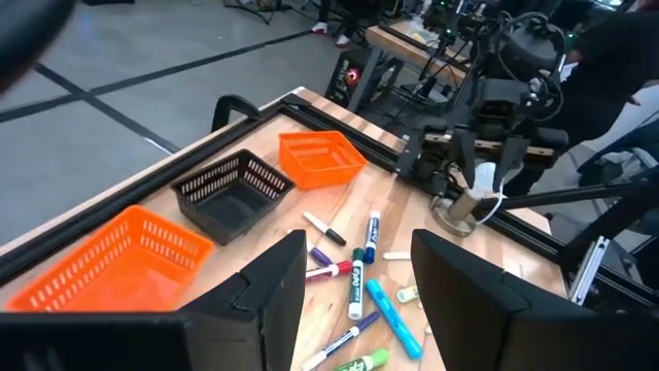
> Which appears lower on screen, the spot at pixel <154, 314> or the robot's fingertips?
The spot at pixel <154, 314>
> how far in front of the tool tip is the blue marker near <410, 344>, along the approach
About 24.7 cm
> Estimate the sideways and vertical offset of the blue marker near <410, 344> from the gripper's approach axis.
Right by 9.3 cm and down by 29.0 cm
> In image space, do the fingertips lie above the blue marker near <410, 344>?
Yes
